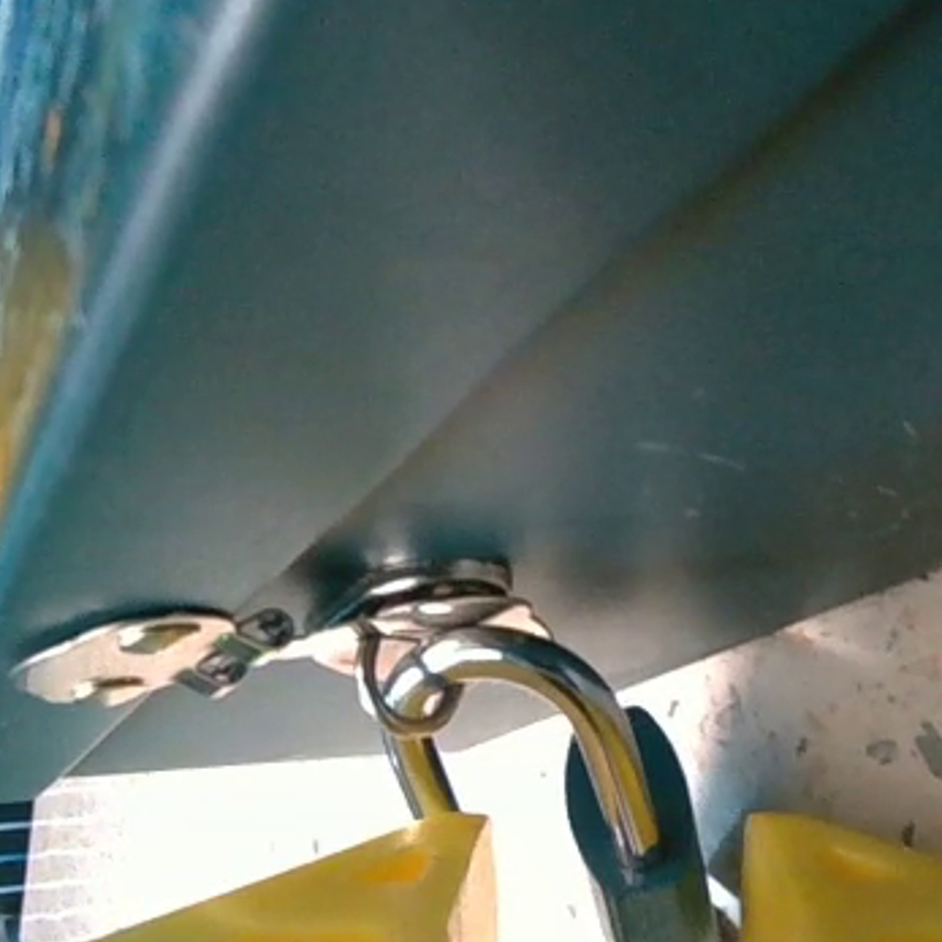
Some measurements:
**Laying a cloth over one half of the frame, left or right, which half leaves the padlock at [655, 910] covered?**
right

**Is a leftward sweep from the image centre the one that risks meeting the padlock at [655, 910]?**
no

